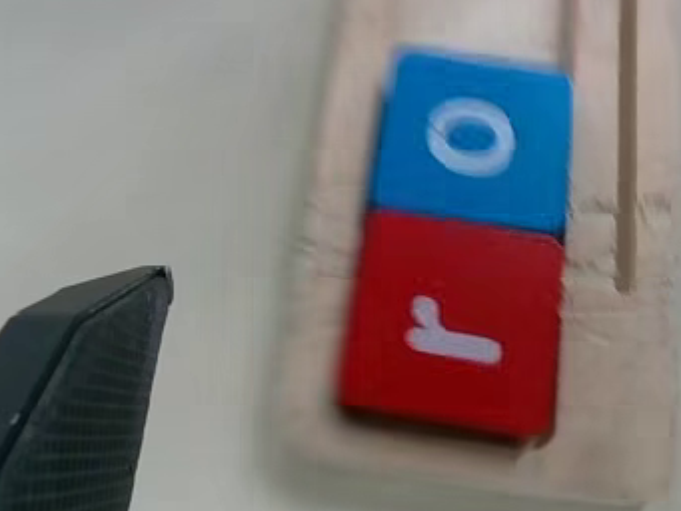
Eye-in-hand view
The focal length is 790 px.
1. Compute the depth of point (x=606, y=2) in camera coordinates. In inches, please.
6.4 in from the camera.
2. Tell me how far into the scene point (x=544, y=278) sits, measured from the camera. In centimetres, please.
Roughly 13.3 cm from the viewpoint.
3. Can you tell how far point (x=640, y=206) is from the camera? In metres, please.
0.142 m or so.
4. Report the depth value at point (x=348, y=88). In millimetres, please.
Maybe 156 mm.
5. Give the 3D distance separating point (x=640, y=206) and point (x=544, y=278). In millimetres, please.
It comes to 26 mm.
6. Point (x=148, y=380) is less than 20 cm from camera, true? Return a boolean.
True
